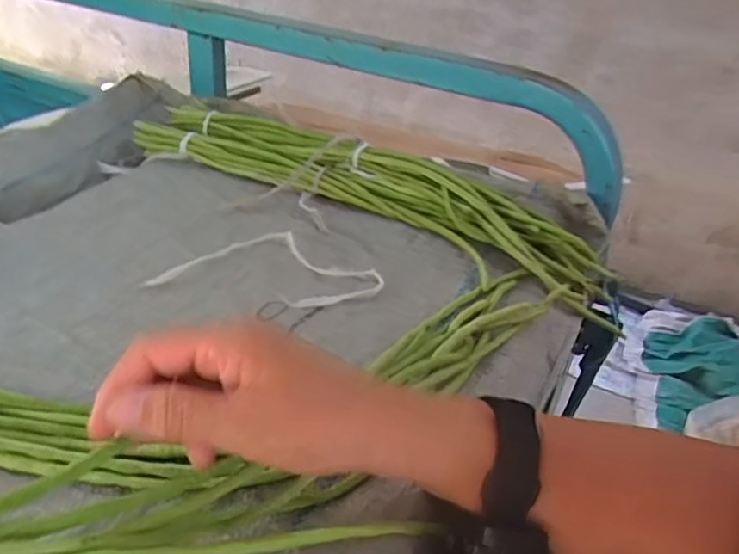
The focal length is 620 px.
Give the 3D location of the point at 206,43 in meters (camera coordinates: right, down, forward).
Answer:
(-0.194, -0.278, 0.735)

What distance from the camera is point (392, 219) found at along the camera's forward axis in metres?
0.591

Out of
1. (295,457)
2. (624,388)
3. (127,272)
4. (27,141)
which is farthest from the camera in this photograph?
(624,388)

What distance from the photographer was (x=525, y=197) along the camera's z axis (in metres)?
0.644

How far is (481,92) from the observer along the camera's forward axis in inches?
23.70

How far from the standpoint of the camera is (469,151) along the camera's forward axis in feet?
2.409

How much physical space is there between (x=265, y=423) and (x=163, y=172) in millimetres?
473

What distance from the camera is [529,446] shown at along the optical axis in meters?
0.291

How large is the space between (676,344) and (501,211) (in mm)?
1509

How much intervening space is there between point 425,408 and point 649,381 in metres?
1.647

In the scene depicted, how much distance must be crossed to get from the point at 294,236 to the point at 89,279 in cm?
16.6

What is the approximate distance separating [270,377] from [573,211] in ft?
1.433

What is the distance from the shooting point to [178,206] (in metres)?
0.594

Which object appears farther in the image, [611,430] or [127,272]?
[127,272]

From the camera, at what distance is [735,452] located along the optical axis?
1.093 feet

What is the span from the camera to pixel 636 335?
187.0cm

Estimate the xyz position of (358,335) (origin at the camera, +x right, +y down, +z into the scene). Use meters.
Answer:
(-0.008, 0.041, 0.441)

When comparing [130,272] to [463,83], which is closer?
[130,272]

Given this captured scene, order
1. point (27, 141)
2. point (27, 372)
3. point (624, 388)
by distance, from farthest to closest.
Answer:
point (624, 388) → point (27, 141) → point (27, 372)

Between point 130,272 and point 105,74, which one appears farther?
point 105,74

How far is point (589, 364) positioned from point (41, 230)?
549 millimetres

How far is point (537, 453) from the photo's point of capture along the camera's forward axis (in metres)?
0.291

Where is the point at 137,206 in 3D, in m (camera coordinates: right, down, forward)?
(-0.221, -0.068, 0.588)
